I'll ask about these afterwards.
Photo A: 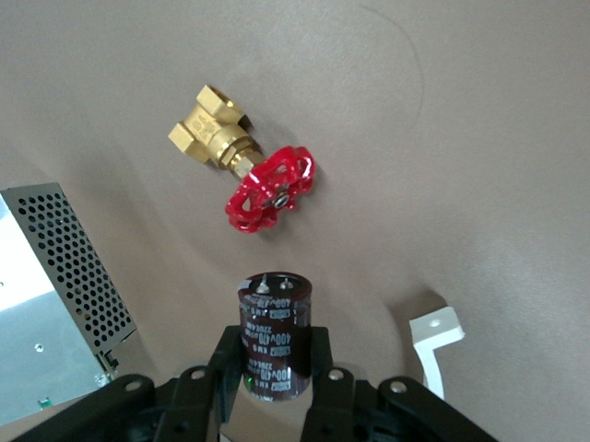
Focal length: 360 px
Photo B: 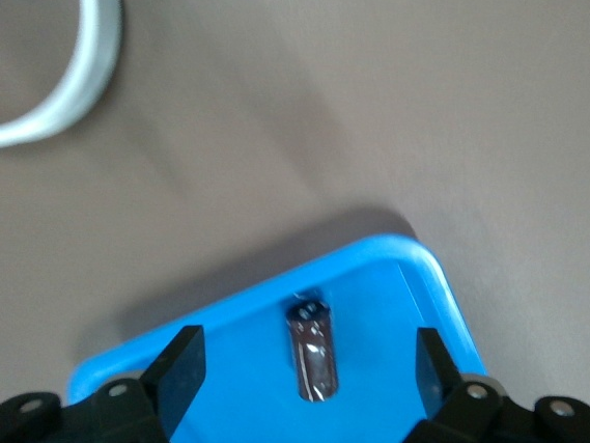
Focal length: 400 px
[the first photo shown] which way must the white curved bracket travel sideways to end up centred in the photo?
left
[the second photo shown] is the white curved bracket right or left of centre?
left
